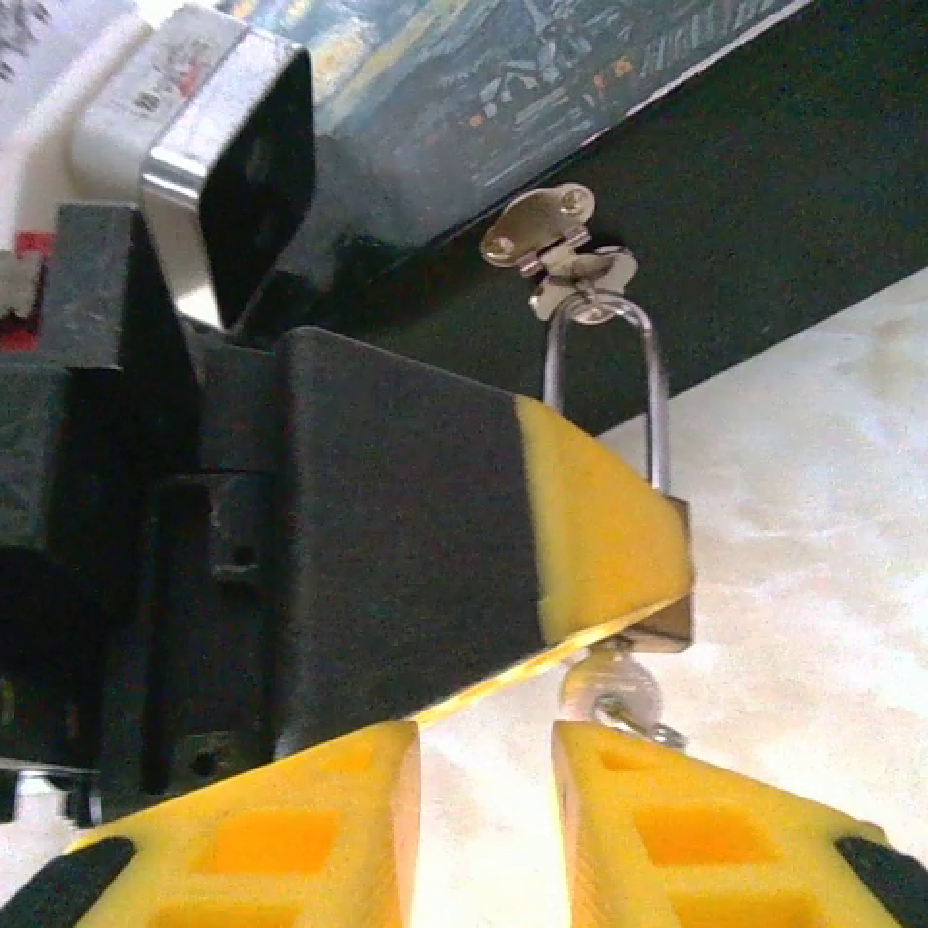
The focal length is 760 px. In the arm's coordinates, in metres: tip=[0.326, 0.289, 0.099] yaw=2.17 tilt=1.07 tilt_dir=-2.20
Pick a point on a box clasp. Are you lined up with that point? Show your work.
Box clasp: at (544, 229)
Spot straight below the gripper: (700, 817)
Gap right in the image ≈ 0.009 m (measured parallel to the ground, though from here the point appears left of the landing spot)
Gap up in the image ≈ 0.093 m
Image right, in the arm's axes = (cos(yaw), sin(yaw)) = (cos(2.17), sin(2.17)) = (-0.564, 0.826)
Image up, in the arm's axes = (-sin(yaw), cos(yaw)) = (-0.826, -0.564)
Move = gap right × image right + gap up × image up = 0.009 × (-0.564, 0.826) + 0.093 × (-0.826, -0.564) = (-0.082, -0.045) m
Target = tip + move = (0.326, 0.289) + (-0.082, -0.045) = (0.244, 0.244) m
Distance to move = √((-0.082)² + (-0.045)²) = 0.094 m
Lined up (within 0.02 m)? 0.094 ≥ 0.02, so no
